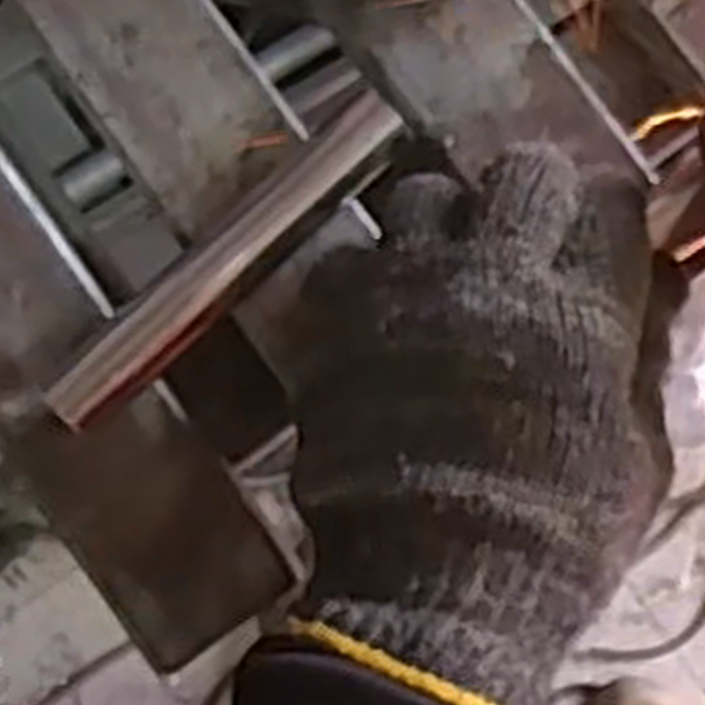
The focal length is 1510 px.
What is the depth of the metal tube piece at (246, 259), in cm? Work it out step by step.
Edge pixels: (57, 420), (394, 111)
True size ≈ 13.0 cm
Size in the image = sqrt((394 - 57)^2 + (420 - 111)^2) = 457 px
Depth = focal length * true size / size in the image = 1510 * 13.0 / 457 = 43.0 cm
